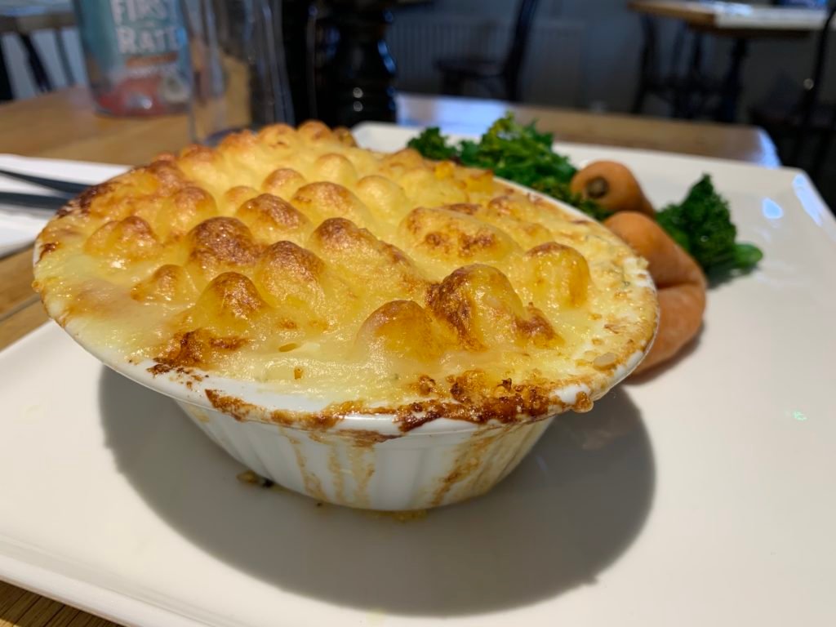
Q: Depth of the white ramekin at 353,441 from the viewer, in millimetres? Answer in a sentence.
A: From the lens, the white ramekin at 353,441 is about 194mm away.
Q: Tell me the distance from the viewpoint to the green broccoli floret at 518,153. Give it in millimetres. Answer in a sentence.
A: The distance from the camera to the green broccoli floret at 518,153 is 357mm.
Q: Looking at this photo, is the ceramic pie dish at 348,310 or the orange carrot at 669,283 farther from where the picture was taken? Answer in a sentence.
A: Of the ceramic pie dish at 348,310 and the orange carrot at 669,283, the one farther from the camera is the orange carrot.
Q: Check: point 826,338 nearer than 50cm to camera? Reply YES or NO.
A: YES
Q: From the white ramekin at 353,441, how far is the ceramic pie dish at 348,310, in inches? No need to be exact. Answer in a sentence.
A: The ceramic pie dish at 348,310 lies at a distance from the white ramekin at 353,441 of about 1in.
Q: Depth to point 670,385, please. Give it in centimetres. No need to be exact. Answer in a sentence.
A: Point 670,385 is at a depth of 28cm.
